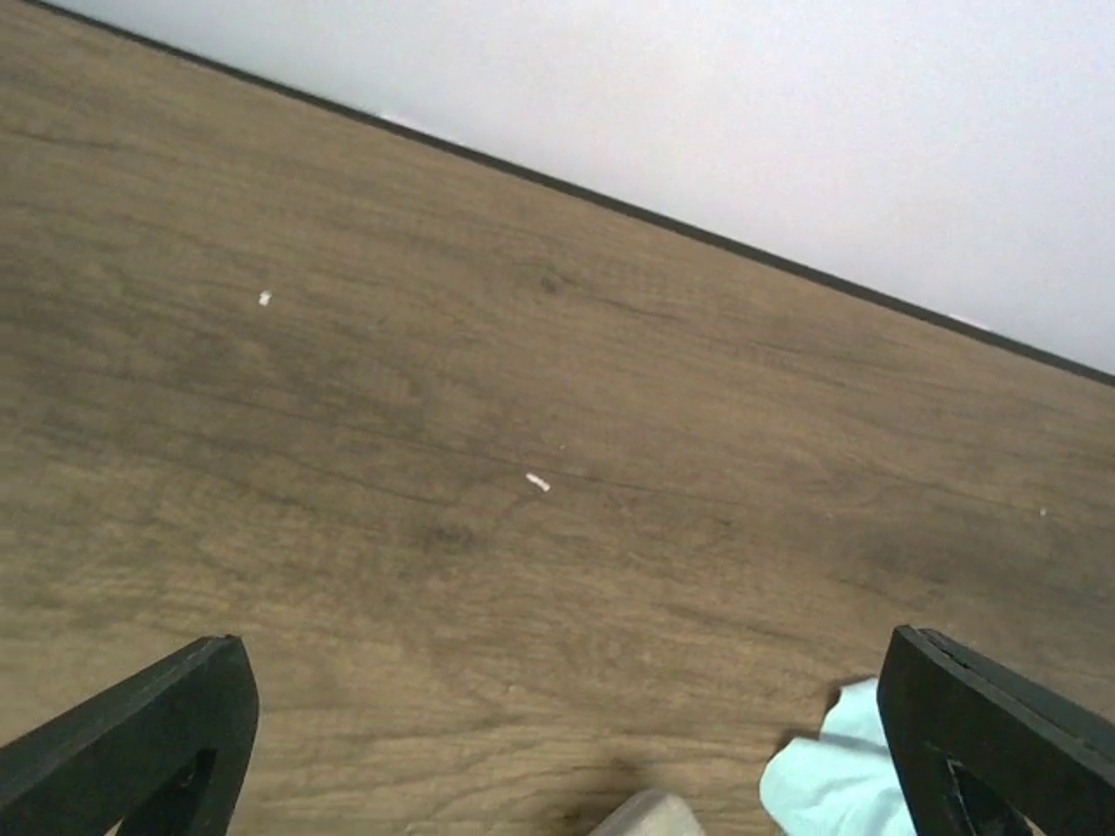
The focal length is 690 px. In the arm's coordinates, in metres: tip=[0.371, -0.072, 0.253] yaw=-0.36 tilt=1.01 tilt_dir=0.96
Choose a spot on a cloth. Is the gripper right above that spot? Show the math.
Cloth: pixel (830, 784)
Going straight down, the gripper lands at: (361, 774)
Error right in the image ≈ 0.247 m
Error up in the image ≈ -0.001 m
Image right, in the arm's axes = (cos(yaw), sin(yaw)) = (cos(-0.36), sin(-0.36)) = (0.936, -0.352)
Image up, in the arm's axes = (-sin(yaw), cos(yaw)) = (0.352, 0.936)
Move = error right · image right + error up · image up = 0.247 · (0.936, -0.352) + (-0.001) · (0.352, 0.936) = (0.231, -0.088) m
New position = tip + move = (0.371, -0.072) + (0.231, -0.088) = (0.602, -0.160) m
Distance to move = √(0.231² + (-0.088)²) = 0.247 m
Lined up (within 0.02 m)? 0.247 ≥ 0.02, so no
